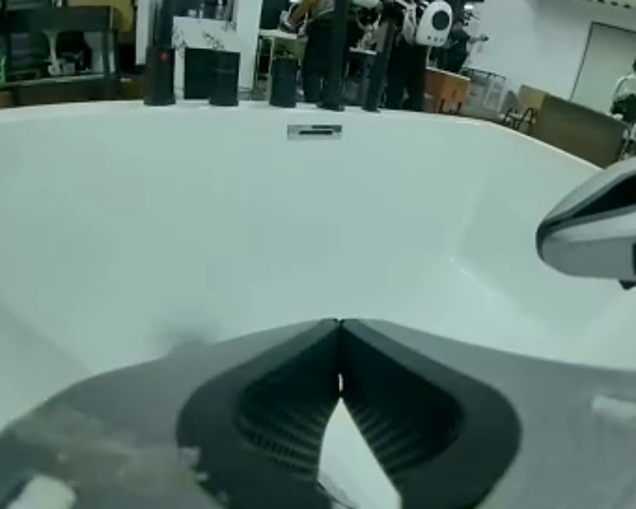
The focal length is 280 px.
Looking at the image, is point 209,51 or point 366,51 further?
point 366,51

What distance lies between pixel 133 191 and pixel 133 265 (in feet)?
0.40

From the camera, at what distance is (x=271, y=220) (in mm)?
480

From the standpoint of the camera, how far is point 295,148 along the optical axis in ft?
1.40

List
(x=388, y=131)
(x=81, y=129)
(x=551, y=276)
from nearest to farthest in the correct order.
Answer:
(x=81, y=129)
(x=388, y=131)
(x=551, y=276)

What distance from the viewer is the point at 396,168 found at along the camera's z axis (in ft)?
1.83

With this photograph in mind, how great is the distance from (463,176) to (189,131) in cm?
68.4

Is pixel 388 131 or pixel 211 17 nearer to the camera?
pixel 388 131

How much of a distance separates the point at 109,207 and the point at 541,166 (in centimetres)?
94.0

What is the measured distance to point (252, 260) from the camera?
0.51 m

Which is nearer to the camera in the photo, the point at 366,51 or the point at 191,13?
the point at 191,13

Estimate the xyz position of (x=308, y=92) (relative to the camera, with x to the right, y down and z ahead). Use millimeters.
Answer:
(-85, -1251, 1931)

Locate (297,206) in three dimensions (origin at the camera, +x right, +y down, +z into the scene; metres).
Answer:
(-0.037, -0.084, 0.489)

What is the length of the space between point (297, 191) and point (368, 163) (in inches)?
6.10

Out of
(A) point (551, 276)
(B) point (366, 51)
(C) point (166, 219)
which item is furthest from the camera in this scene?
(B) point (366, 51)

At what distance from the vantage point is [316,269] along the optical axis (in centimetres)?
59.6

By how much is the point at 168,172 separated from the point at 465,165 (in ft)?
2.30

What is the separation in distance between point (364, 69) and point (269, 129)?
278.6cm

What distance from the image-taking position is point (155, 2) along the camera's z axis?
165.9 centimetres

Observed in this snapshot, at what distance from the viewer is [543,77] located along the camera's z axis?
3.43 meters

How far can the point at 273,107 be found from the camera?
39.5 centimetres

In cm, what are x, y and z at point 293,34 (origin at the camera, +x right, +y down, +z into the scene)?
(-23.0, -181.5, 186.4)

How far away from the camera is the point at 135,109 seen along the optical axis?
0.29m
